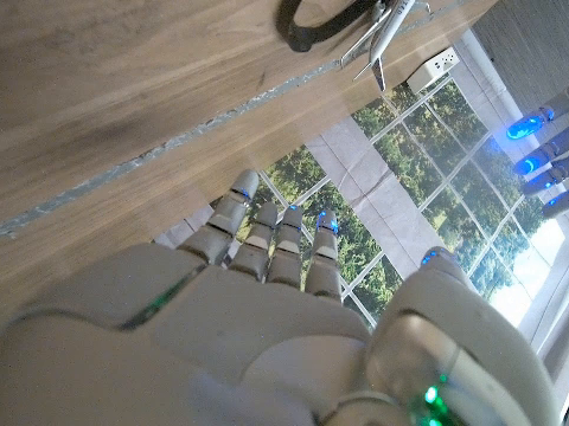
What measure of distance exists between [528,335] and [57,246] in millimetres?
919

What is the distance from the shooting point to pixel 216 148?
1.002 feet

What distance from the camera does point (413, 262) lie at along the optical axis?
1.847 ft

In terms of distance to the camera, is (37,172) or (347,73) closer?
(37,172)

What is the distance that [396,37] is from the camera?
347 millimetres

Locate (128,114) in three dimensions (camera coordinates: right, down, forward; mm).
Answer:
(-92, -55, 180)

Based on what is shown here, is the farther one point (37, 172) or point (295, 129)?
point (295, 129)

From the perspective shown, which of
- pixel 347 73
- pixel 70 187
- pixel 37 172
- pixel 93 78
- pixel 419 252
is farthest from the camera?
pixel 419 252

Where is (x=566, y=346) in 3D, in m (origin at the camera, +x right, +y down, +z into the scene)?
(0.755, 0.332, 0.592)

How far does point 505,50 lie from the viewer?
1343 mm

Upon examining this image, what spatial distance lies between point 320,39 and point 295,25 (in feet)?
0.15

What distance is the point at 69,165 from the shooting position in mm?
188

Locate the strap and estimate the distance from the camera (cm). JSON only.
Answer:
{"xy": [321, 19], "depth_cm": 21.3}

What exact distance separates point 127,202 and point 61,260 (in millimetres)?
96

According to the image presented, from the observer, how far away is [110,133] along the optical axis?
18.5 cm

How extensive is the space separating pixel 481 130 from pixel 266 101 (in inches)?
29.63

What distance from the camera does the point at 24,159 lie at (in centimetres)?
16.4

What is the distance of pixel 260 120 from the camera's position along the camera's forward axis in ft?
1.02
